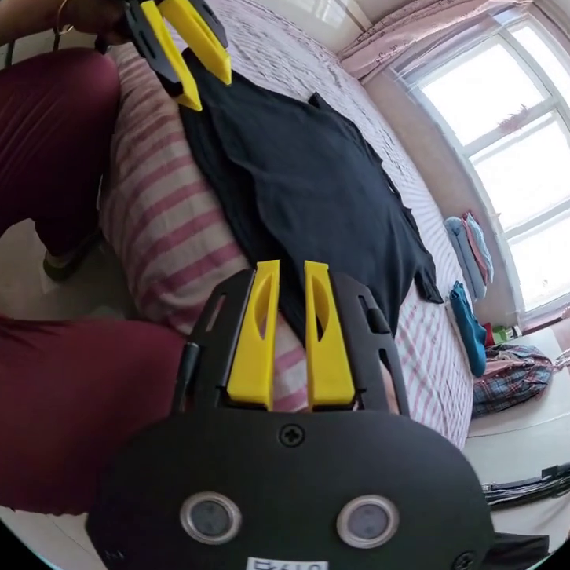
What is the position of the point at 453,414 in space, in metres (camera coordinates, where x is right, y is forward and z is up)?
(0.501, 0.487, -0.405)

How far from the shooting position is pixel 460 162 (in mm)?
1552

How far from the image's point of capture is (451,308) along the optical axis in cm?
76.2

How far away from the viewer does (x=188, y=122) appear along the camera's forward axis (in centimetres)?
22.5

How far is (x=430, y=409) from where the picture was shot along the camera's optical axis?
15.65 inches

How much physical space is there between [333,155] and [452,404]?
0.781 metres

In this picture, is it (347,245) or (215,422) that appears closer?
(215,422)

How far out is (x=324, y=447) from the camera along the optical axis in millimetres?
46

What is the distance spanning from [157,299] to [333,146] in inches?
20.61

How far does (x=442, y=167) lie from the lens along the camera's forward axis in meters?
1.696

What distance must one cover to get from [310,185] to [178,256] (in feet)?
0.812

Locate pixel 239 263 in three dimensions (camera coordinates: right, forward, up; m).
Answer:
(-0.049, 0.233, 0.023)

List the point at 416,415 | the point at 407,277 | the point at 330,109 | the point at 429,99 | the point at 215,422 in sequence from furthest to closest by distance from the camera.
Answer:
the point at 429,99
the point at 330,109
the point at 407,277
the point at 416,415
the point at 215,422

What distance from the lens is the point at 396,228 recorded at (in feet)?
1.941

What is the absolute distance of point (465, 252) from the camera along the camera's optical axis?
4.698 feet

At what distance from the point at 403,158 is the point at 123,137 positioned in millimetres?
1767

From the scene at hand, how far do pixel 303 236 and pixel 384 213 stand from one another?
1.275ft

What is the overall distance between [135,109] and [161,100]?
0.045 meters

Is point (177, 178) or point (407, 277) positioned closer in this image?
point (177, 178)

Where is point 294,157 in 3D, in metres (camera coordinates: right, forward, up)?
(0.017, 0.354, 0.227)

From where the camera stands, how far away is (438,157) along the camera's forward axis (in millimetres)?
1677

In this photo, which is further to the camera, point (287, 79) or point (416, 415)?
point (287, 79)

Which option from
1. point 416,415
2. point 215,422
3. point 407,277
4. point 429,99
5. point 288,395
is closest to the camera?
point 215,422
